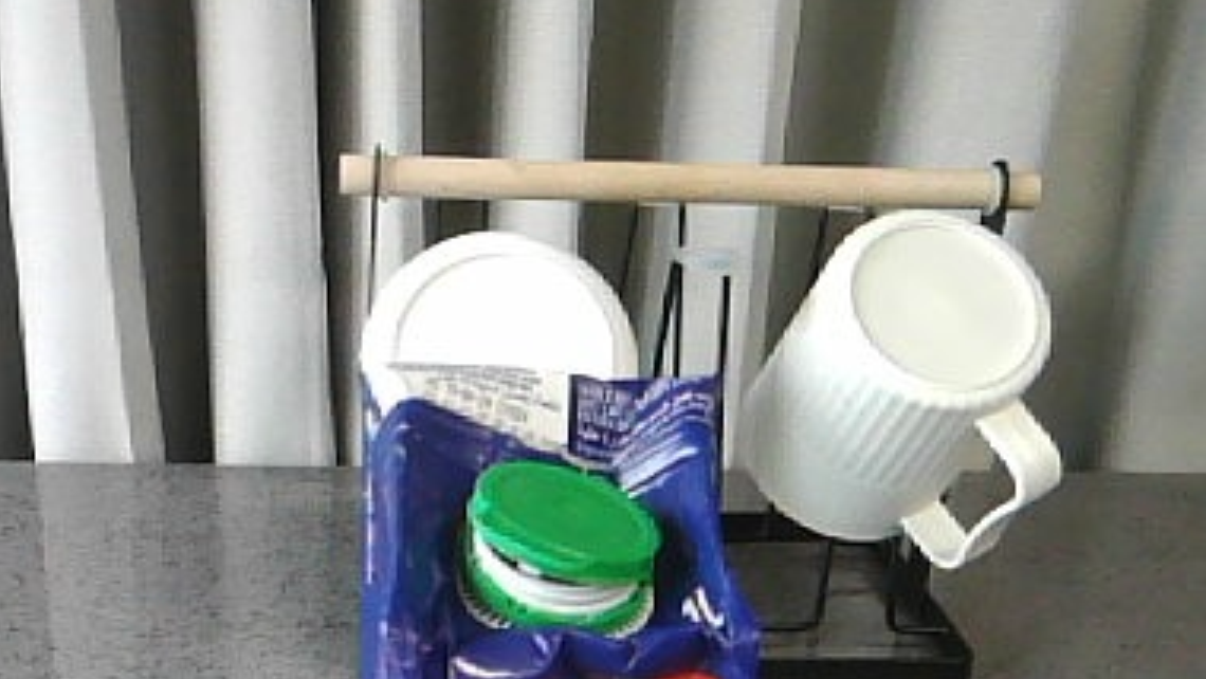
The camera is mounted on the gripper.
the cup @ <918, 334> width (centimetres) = 9.8
